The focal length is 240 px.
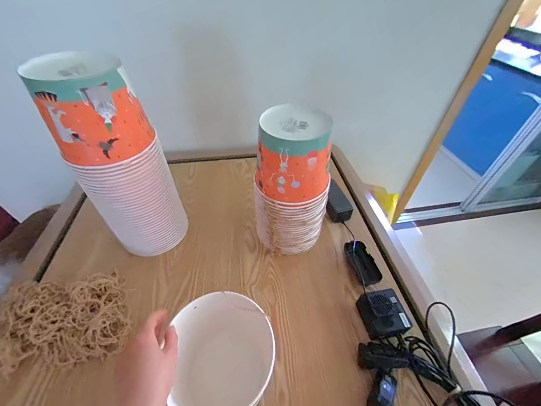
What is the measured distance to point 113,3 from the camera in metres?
0.691

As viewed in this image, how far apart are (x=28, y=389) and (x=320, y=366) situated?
0.499 m

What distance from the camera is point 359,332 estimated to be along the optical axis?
1.574ft

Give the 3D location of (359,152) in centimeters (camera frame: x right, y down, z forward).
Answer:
(58.8, -33.4, 162.0)

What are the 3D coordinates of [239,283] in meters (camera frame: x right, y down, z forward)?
(-0.069, 0.179, 0.543)

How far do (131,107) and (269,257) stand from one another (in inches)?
16.25

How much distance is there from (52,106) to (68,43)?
504mm

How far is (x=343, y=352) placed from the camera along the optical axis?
463 millimetres

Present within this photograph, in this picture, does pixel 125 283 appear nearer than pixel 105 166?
No

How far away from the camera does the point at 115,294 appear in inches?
19.96

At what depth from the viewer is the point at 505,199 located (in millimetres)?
1629

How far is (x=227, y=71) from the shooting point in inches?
31.74

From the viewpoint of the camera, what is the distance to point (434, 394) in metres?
0.401

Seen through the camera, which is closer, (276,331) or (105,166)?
(105,166)

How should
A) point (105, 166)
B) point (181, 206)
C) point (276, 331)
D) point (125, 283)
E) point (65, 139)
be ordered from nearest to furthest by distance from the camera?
point (65, 139) → point (105, 166) → point (276, 331) → point (125, 283) → point (181, 206)

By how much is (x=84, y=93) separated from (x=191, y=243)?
1.243ft

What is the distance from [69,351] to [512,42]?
273.8 cm

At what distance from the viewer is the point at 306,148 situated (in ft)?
1.300

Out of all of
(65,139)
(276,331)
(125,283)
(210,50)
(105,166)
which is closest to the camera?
(65,139)

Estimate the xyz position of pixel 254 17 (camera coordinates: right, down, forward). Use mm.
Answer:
(-48, -549, 720)

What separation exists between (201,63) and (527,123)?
6.275ft

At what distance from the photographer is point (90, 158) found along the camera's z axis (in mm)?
394

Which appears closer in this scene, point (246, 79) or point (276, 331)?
point (276, 331)
